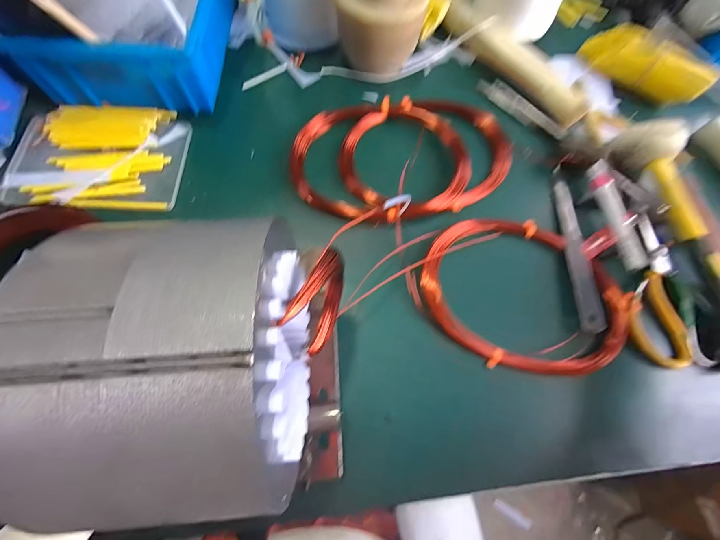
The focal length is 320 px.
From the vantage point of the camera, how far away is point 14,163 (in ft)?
1.168

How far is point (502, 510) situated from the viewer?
3.096 ft

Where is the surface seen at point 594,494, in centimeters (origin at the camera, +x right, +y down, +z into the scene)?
(74.6, 71.3, 100.5)

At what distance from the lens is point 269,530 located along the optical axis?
33.6 cm

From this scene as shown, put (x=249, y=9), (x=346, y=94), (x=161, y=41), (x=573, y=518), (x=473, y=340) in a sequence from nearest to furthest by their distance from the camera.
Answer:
1. (x=473, y=340)
2. (x=161, y=41)
3. (x=346, y=94)
4. (x=249, y=9)
5. (x=573, y=518)

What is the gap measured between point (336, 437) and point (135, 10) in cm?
48.9

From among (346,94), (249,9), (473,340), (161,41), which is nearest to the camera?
(473,340)

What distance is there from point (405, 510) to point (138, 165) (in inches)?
18.98

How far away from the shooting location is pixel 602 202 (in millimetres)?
378

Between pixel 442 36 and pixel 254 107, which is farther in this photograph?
pixel 442 36

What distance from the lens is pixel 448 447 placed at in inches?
11.22

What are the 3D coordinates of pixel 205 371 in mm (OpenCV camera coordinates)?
(-56, 37, 114)

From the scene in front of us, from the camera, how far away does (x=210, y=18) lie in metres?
0.368

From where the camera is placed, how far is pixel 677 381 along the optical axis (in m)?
0.344

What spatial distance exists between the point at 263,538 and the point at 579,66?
0.727 m

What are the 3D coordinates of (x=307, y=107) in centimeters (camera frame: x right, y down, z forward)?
(-7.0, -21.7, 42.4)

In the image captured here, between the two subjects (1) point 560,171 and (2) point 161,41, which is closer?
(2) point 161,41

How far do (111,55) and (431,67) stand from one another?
15.25 inches

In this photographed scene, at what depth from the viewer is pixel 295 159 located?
37.4cm

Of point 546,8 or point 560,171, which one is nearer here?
point 560,171

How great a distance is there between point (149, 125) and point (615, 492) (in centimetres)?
156.3

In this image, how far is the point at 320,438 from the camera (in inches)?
10.18

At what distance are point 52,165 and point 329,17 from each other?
38.0 cm
